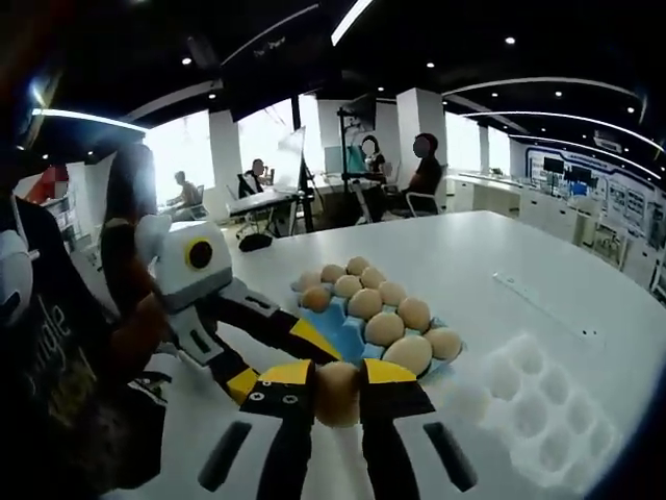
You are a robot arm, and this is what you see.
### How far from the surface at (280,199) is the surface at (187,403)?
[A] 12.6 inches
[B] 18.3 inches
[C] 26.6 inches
[C]

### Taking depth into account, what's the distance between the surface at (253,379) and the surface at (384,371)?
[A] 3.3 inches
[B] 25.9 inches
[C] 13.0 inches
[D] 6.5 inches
[A]

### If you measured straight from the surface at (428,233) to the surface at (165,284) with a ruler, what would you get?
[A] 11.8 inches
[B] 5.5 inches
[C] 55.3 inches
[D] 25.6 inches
[D]

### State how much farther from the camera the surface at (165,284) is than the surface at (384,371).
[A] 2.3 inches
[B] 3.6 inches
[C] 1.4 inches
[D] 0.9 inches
[C]

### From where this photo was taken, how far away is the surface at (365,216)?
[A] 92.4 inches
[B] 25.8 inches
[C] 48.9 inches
[A]

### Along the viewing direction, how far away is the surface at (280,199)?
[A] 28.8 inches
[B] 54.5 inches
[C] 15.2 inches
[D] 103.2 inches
[A]

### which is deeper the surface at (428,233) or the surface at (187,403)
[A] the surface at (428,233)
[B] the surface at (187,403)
[A]

